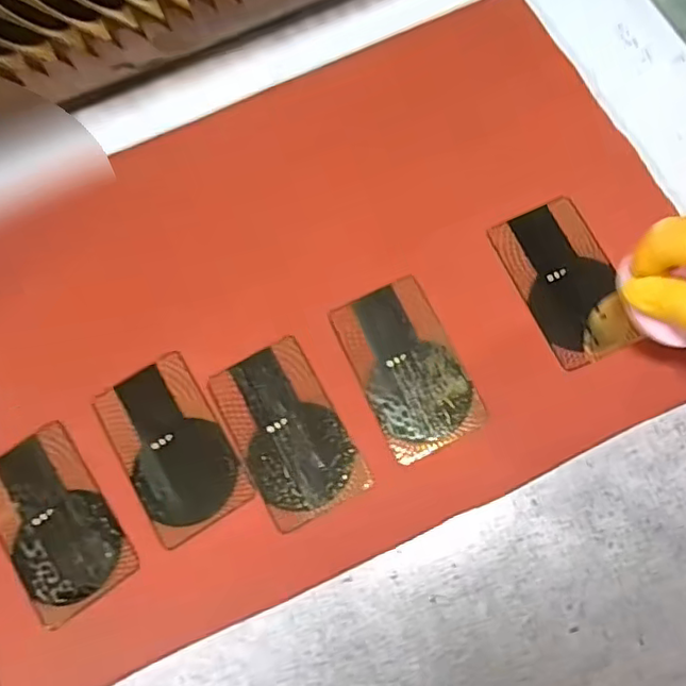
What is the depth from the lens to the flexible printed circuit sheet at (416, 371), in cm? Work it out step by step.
Edge pixels: (369, 292), (447, 446)
Real size across the view: about 8.4 cm
Size in the image = sqrt((447 - 369)^2 + (446 - 292)^2) = 173 px
Focal length: about 640 px
Distance from the camera = focal length * real size / size in the image = 640 * 8.4 / 173 = 31.1 cm
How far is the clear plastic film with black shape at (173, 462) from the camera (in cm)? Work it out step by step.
Edge pixels: (135, 371), (212, 523)
Real size across the view: about 8.2 cm
Size in the image = sqrt((212 - 135)^2 + (523 - 371)^2) = 170 px
Distance from the camera = focal length * real size / size in the image = 640 * 8.2 / 170 = 30.9 cm
